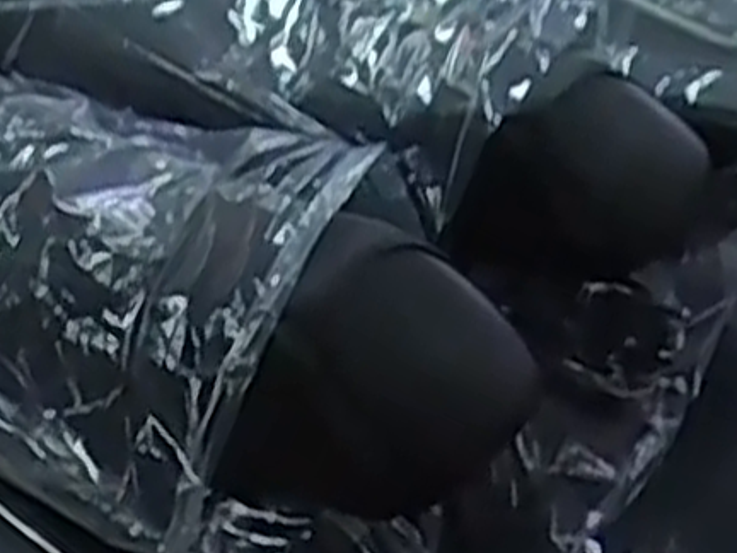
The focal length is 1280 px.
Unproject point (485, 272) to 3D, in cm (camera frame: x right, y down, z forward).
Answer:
(5.6, -0.2, 63.3)

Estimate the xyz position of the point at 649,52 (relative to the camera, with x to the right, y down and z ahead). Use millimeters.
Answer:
(172, -139, 816)

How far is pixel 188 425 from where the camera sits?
19.29 inches

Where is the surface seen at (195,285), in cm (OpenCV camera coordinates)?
(-7.0, 0.4, 51.1)

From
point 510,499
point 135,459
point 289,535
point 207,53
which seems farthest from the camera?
point 207,53

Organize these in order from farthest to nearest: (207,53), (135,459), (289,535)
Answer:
(207,53)
(289,535)
(135,459)

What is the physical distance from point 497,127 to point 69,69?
0.872 feet

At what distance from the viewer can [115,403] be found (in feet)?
1.63

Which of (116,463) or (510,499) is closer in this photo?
(116,463)

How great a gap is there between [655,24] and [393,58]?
7.88 inches

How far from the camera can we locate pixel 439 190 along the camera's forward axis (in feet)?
2.00

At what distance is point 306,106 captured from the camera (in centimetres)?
67.2

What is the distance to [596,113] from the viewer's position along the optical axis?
26.87 inches

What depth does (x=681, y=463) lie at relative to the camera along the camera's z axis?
738 millimetres

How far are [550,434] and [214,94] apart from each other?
9.77 inches

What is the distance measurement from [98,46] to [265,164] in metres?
0.21

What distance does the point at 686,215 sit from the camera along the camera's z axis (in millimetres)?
743

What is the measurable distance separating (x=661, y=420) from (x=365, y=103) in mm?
233

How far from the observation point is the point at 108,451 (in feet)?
1.64

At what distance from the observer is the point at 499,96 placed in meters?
0.64

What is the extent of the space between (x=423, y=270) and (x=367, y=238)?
0.03 metres

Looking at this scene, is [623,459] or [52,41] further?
[52,41]
